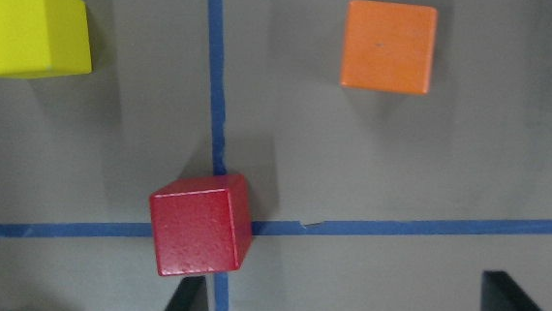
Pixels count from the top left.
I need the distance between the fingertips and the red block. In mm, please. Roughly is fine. 127
